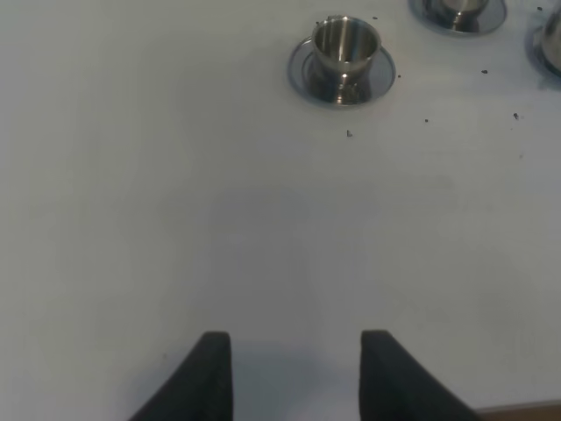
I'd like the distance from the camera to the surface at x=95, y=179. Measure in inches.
About 17.2 inches

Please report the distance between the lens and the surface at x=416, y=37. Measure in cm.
About 54.5 centimetres

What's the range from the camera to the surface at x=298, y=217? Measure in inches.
About 16.6 inches

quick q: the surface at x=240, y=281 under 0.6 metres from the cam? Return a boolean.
True

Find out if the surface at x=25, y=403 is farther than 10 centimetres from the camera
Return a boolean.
True

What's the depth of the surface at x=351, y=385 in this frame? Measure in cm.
About 35.2 centimetres

